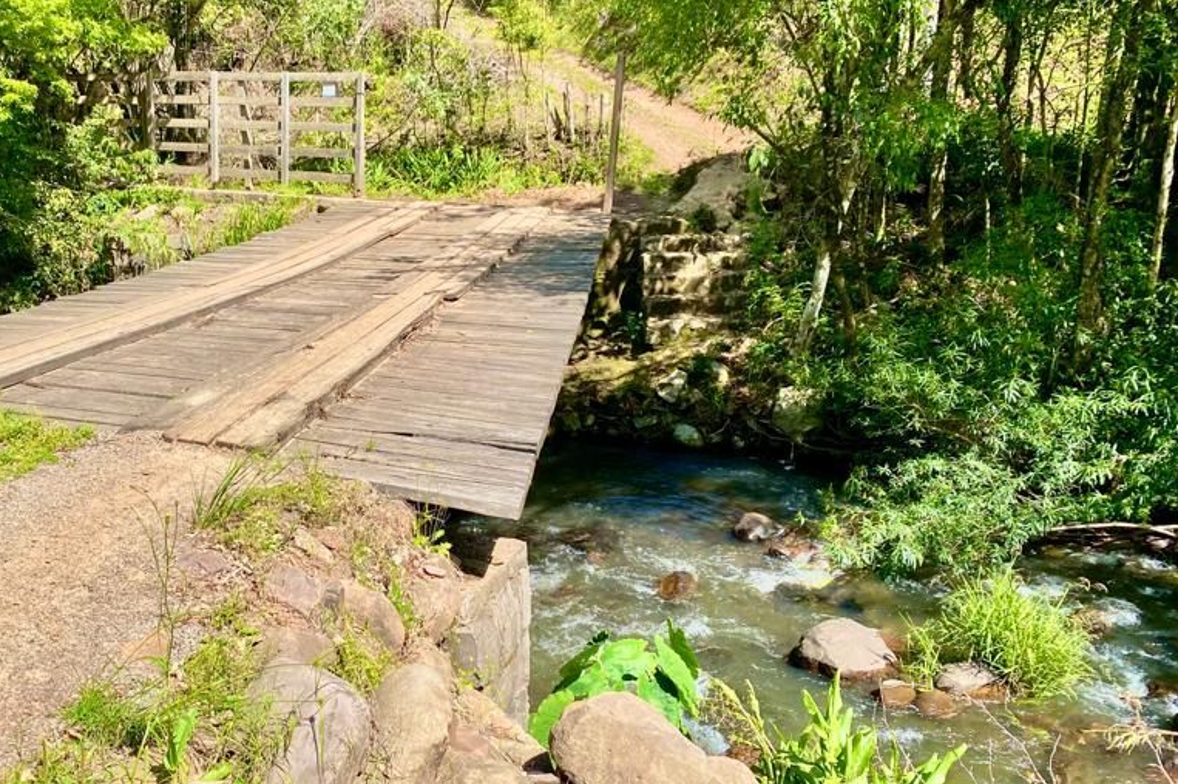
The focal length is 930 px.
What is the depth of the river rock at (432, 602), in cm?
414.8
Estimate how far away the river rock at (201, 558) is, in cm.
378.1
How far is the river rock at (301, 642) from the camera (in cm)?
337.5
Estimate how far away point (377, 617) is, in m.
3.771
